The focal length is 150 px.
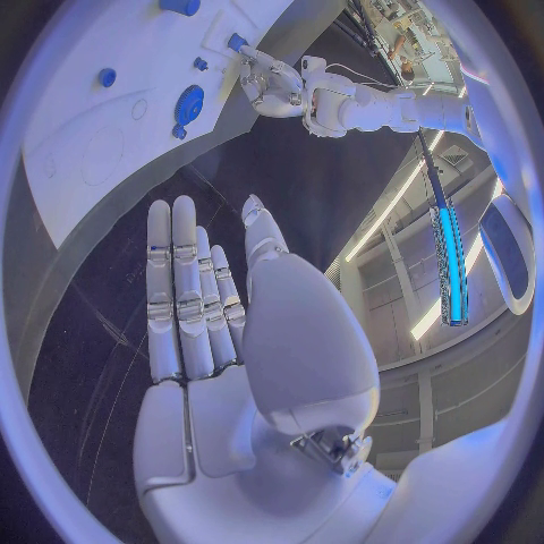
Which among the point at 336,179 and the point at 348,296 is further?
the point at 348,296

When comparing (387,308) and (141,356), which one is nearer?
(141,356)

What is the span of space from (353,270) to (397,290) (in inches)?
32.75

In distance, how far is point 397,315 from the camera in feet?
6.012

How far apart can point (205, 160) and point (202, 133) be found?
56.1 cm

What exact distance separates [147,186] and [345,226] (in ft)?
4.023

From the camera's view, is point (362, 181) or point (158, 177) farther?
point (362, 181)

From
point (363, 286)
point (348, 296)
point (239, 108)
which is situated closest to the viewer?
point (239, 108)

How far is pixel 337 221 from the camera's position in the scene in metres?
1.076

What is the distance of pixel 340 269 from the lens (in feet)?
6.718

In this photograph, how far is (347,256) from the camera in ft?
7.362

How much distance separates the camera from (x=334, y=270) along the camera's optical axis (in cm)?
196.0

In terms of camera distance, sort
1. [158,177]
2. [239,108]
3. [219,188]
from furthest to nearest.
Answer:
[219,188], [239,108], [158,177]

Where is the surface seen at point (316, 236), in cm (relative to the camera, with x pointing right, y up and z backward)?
(38.1, 21.7, -112.6)

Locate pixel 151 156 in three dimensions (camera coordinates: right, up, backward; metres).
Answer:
(-0.197, 0.157, -0.190)

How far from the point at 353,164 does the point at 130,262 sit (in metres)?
1.385

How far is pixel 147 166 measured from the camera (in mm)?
197

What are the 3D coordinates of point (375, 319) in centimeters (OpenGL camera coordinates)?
(180.2, -62.8, -212.5)

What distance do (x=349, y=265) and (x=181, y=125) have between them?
2.686 m

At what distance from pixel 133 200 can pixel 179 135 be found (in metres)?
0.128

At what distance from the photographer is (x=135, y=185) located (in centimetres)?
19.2

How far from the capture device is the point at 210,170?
800 mm

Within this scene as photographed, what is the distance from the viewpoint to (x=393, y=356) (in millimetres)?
1606
